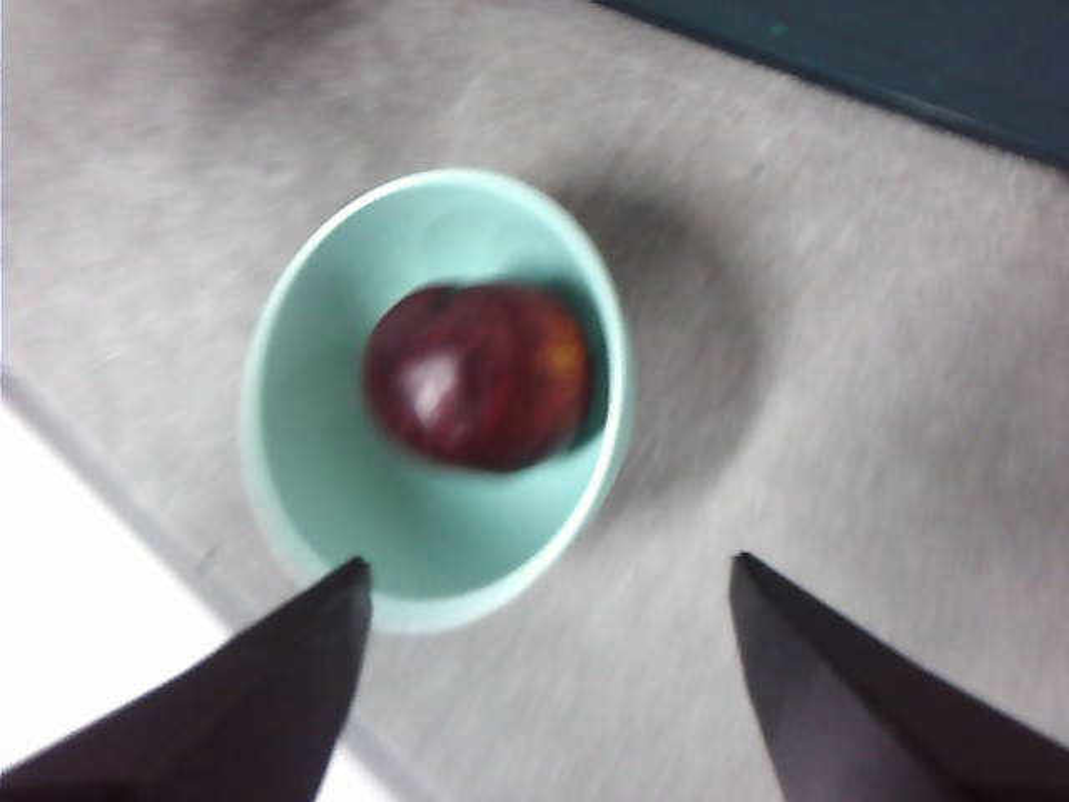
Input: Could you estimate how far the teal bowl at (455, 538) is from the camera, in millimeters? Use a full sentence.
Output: The camera sees the teal bowl at (455, 538) at a depth of 226 millimeters.
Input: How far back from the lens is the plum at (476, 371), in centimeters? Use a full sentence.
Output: The plum at (476, 371) lies at roughly 19.5 centimeters from the camera.
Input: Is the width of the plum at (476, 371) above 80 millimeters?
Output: no
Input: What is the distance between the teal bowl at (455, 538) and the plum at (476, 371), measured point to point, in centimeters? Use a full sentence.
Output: The 3D distance between the teal bowl at (455, 538) and the plum at (476, 371) comes to 5.9 centimeters.
